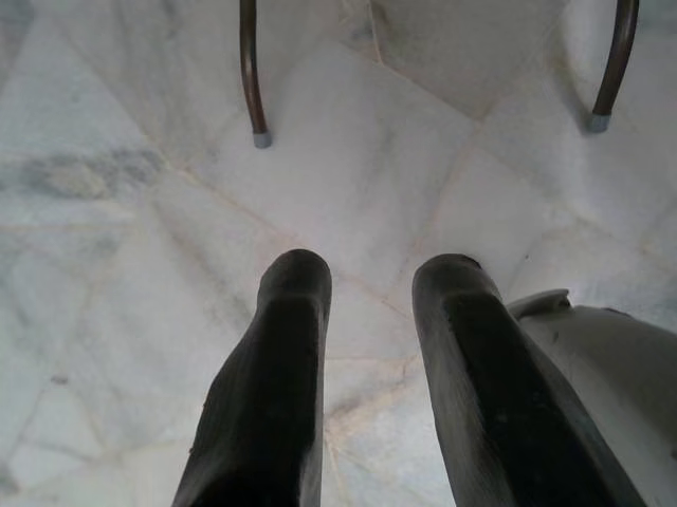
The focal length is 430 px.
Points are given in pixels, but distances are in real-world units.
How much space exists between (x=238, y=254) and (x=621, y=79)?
479 millimetres

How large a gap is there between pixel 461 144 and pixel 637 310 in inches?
11.18

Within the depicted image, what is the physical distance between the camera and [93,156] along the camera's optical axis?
59.8 centimetres

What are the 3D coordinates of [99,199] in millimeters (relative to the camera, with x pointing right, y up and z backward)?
(-338, 75, -603)

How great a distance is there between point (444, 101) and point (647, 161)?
0.792 ft

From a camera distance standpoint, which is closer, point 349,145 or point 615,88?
point 615,88

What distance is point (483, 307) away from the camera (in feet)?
0.235

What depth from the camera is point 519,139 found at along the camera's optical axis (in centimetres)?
51.2

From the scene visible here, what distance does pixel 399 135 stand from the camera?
532 millimetres

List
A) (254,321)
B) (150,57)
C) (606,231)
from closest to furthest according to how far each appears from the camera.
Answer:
(254,321), (606,231), (150,57)

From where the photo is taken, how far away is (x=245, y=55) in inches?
18.16

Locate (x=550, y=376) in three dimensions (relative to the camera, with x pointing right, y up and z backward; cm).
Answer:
(3.0, -1.8, -6.3)

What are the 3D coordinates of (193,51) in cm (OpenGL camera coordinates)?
(-19.5, 26.3, -56.4)

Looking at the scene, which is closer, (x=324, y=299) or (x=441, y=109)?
(x=324, y=299)

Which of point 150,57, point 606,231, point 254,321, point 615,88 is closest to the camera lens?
point 254,321

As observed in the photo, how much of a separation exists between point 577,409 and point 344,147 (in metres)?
0.505

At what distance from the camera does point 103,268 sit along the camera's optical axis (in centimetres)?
61.3

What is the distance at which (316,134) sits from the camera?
0.546 m

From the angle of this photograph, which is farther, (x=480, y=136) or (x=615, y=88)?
(x=480, y=136)

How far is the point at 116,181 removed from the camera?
59.6 cm

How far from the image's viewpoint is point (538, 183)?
0.512 m

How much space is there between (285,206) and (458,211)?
21.8 cm

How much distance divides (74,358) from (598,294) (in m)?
0.717
